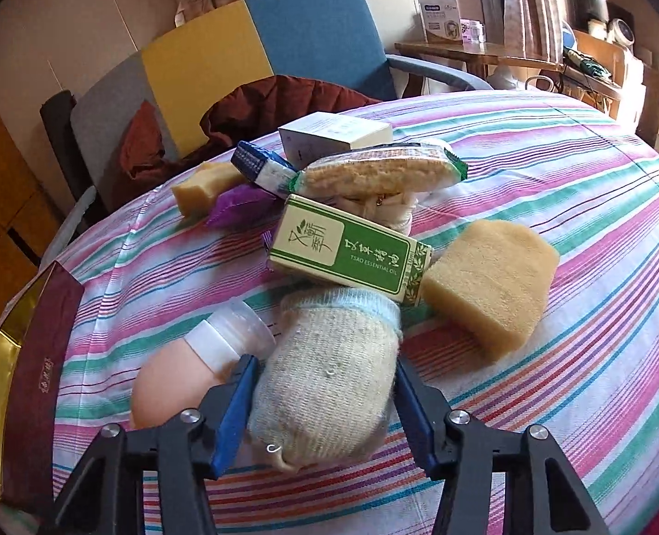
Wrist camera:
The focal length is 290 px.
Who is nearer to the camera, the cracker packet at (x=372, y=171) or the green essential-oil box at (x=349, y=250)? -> green essential-oil box
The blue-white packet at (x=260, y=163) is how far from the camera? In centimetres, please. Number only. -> 19.7
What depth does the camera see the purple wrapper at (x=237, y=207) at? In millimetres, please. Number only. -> 198
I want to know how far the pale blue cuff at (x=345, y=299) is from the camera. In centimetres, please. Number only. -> 10.9
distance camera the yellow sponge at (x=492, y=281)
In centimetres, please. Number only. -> 10.6
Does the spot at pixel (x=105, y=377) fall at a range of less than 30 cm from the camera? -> Yes.
